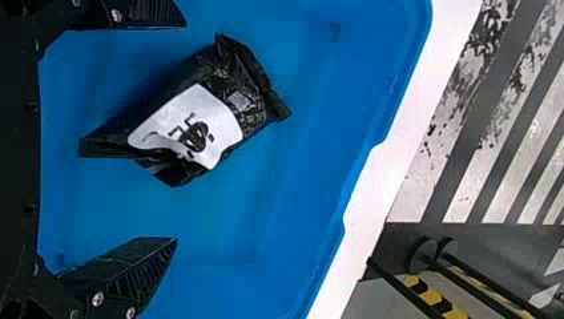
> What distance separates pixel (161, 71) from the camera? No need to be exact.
approx. 207mm
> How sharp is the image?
The image is somewhat soft and low in resolution, but the main objects are easy to make out.
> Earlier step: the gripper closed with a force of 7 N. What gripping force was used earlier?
7 N
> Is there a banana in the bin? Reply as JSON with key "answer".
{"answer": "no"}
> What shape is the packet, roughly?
It is roughly rectangular, with crimped ends.
